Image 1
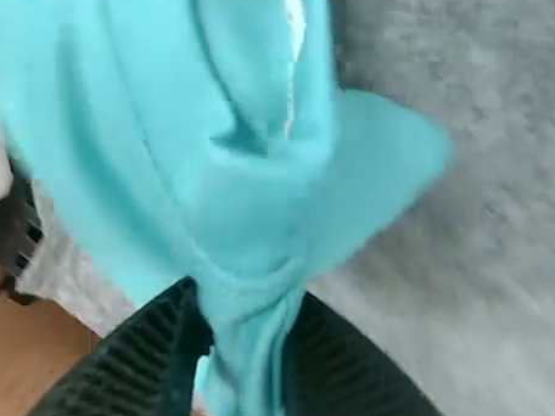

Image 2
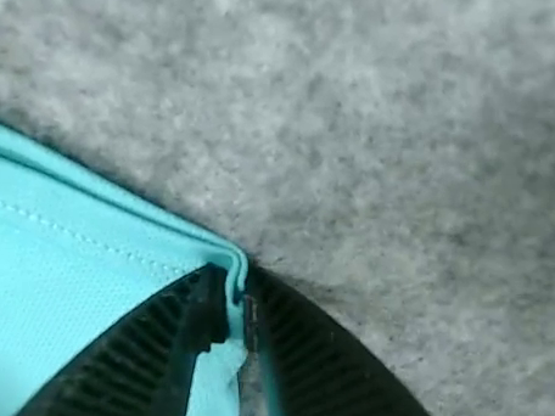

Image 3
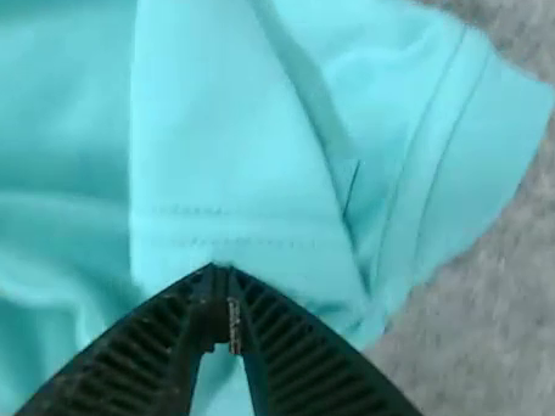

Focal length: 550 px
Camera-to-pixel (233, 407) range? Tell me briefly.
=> About 16.2 cm.
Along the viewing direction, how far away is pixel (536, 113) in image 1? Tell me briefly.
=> Around 14.2 cm.
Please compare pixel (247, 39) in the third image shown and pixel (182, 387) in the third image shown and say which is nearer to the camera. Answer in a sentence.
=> Pixel (182, 387) in the third image shown is closer to the camera.
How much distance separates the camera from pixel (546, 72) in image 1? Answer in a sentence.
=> It's about 13.8 cm away.
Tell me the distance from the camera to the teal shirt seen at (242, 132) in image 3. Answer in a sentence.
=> I'd estimate 14.0 cm.
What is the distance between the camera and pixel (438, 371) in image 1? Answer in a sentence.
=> Its depth is about 18.1 cm.
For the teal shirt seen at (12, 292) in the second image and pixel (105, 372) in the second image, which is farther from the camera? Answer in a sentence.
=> The teal shirt seen at (12, 292) in the second image is the farther one.
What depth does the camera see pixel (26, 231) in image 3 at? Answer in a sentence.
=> It's roughly 14.9 cm from the lens.
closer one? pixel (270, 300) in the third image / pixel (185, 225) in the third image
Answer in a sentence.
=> Pixel (270, 300) in the third image is nearer the lens.
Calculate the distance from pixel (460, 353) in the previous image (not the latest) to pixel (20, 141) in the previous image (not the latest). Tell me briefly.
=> Around 10.2 cm.
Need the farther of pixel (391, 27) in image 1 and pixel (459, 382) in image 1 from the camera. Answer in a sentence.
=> The farther one is pixel (459, 382) in image 1.
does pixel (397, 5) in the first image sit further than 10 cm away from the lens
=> Yes
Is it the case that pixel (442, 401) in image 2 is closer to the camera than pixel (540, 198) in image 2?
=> No
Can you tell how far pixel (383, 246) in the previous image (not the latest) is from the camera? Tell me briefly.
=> About 11.1 cm.
